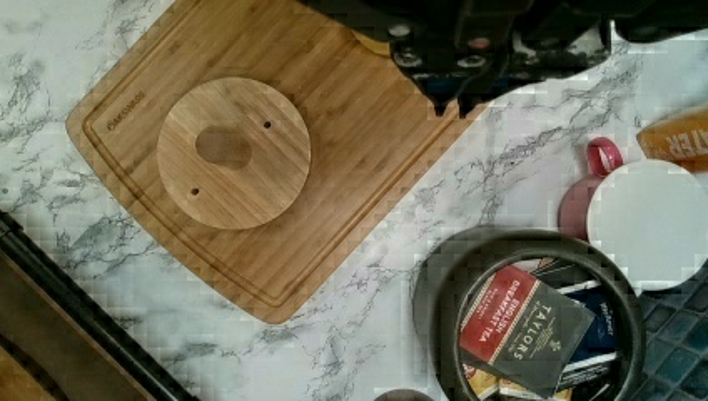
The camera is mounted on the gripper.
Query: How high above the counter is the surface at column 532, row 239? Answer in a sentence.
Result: Measured up from the counter, the surface at column 532, row 239 is at 13.1 centimeters.
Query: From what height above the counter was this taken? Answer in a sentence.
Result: The lens's height over the counter is 52.5 centimeters.
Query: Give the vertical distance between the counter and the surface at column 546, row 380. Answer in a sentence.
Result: The surface at column 546, row 380 is 13.1 centimeters above the counter.
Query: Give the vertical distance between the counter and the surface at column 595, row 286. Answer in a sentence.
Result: The surface at column 595, row 286 is 12.2 centimeters above the counter.
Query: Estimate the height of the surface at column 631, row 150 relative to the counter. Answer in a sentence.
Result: Relative to the counter, the height of the surface at column 631, row 150 is 0.0 centimeters.
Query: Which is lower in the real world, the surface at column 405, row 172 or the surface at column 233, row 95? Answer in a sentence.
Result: Of the surface at column 405, row 172 and the surface at column 233, row 95, the surface at column 405, row 172 is lower.
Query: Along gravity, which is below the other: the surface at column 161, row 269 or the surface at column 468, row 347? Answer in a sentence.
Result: The one that's lower is the surface at column 161, row 269.
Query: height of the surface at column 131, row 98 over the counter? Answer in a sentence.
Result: Measured up from the counter, the surface at column 131, row 98 is at 2.0 centimeters.
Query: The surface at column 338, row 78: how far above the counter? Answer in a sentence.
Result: Measured up from the counter, the surface at column 338, row 78 is at 2.1 centimeters.
